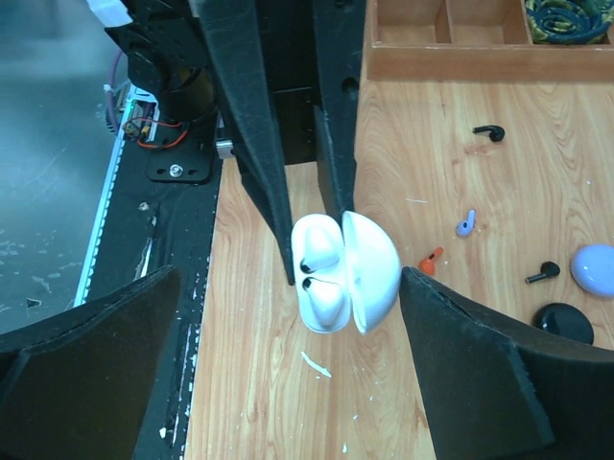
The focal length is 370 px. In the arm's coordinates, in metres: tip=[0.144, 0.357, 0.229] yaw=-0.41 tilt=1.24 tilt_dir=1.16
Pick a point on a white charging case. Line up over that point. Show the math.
White charging case: pixel (346, 265)
Where the gripper would land: (288, 278)
Gap right in the picture: about 0.024 m
Gap up in the picture: about 0.003 m
Picture right, in the arm's axes = (cos(yaw), sin(yaw)) = (cos(-0.41), sin(-0.41)) = (0.917, -0.399)
Picture up, in the arm's axes = (-sin(yaw), cos(yaw)) = (0.399, 0.917)
Move = gap right * picture right + gap up * picture up = 0.024 * (0.917, -0.399) + 0.003 * (0.399, 0.917) = (0.023, -0.007) m
Goal = tip + move = (0.144, 0.357) + (0.023, -0.007) = (0.167, 0.350) m
Length of the move = sqrt(0.023^2 + (-0.007)^2) = 0.024 m
Lined up to begin with (within 0.02 m)? 0.024 >= 0.02, so no
